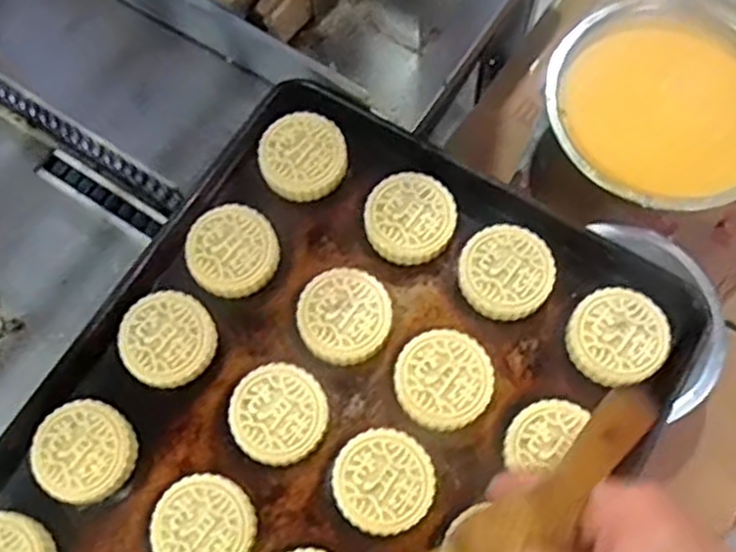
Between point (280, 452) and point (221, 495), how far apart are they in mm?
50

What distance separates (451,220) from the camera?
0.599m

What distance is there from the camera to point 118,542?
547mm

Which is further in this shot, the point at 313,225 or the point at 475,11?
the point at 475,11

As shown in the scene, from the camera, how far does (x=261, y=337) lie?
0.598 meters

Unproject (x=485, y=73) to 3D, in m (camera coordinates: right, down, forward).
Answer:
(0.135, -0.231, 0.862)

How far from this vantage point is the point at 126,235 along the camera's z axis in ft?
2.109

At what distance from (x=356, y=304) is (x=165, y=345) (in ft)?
0.486

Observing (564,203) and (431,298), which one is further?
(564,203)

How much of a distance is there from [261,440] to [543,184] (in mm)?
422

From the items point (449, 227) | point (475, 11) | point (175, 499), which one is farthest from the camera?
point (475, 11)

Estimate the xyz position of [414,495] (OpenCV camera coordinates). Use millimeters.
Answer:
(33, 154, 530)

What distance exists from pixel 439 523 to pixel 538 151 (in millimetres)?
415

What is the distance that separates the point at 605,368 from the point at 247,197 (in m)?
0.316

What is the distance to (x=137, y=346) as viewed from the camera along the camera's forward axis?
57.4cm

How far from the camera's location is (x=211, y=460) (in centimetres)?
56.3

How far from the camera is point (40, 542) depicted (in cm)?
53.8

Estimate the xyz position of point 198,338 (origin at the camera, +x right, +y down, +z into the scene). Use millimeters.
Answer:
(-129, 47, 575)

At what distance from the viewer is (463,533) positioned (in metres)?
0.472

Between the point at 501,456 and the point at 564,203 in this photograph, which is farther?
the point at 564,203

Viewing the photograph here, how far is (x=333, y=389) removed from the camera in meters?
0.581

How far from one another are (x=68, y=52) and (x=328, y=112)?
0.302 meters

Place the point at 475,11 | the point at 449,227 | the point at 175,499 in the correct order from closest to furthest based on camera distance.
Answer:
the point at 175,499 < the point at 449,227 < the point at 475,11
